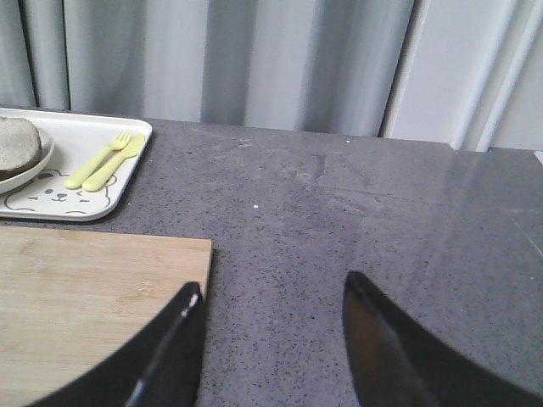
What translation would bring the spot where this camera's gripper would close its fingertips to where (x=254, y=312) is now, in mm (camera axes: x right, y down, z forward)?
(-17, 77, 268)

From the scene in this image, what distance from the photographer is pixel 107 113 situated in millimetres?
756

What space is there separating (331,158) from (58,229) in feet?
1.325

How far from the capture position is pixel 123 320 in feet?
1.127

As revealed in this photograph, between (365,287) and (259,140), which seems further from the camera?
(259,140)

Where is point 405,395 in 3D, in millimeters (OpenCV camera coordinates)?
(20, 29, 61)

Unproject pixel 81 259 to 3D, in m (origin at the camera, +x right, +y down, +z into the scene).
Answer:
(-0.176, 0.062, 0.396)

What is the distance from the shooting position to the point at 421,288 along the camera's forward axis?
0.435 m

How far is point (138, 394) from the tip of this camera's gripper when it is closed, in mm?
56

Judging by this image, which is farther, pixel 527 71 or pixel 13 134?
pixel 527 71

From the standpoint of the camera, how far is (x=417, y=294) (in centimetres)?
42.7

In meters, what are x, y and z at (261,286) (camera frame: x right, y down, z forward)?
(-0.007, 0.092, 0.414)

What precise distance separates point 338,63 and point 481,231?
34.5cm

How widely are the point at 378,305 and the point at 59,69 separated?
28.90 inches

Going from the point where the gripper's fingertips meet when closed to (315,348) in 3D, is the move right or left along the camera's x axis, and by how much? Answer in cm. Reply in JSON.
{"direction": "right", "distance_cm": 3.7}

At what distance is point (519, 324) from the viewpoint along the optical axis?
0.407m

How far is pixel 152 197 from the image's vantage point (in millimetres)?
522

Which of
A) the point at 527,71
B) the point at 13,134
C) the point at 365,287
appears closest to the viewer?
the point at 365,287

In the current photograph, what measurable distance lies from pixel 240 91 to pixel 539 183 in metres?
0.504

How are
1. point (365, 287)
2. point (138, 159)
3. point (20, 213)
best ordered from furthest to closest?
point (138, 159) > point (20, 213) > point (365, 287)

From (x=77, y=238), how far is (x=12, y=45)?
0.419m

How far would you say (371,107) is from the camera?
731 mm

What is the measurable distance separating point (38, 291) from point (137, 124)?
0.360m

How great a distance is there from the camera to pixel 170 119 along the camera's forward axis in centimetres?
75.1

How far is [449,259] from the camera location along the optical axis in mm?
481

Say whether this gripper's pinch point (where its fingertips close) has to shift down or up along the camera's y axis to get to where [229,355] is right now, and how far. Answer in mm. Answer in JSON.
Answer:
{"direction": "down", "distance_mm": 101}

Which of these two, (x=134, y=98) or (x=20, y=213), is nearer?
(x=20, y=213)
